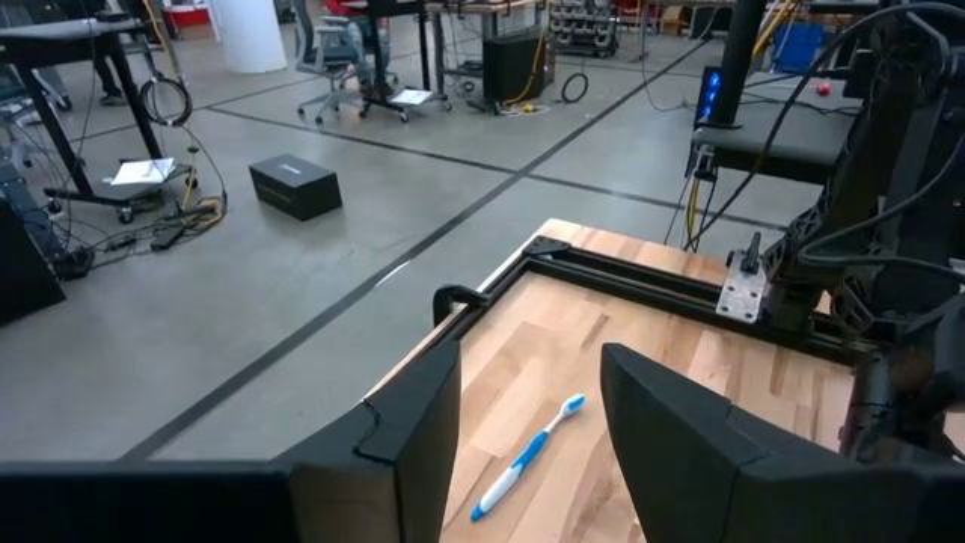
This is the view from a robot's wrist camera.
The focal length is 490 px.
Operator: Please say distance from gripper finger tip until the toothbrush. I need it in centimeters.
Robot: 44.9
